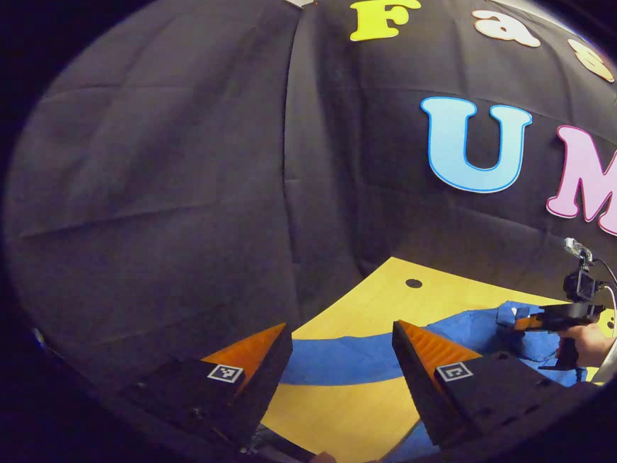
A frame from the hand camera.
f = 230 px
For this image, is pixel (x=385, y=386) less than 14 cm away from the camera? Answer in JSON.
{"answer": false}
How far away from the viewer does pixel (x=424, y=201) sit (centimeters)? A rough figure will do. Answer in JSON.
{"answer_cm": 61}
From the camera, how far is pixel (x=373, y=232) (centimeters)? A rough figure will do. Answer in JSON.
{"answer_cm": 78}
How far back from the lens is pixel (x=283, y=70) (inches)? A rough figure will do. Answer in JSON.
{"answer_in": 23}
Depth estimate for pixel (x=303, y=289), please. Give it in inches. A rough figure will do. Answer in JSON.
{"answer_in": 33}
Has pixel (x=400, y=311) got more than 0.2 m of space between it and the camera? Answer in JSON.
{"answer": true}
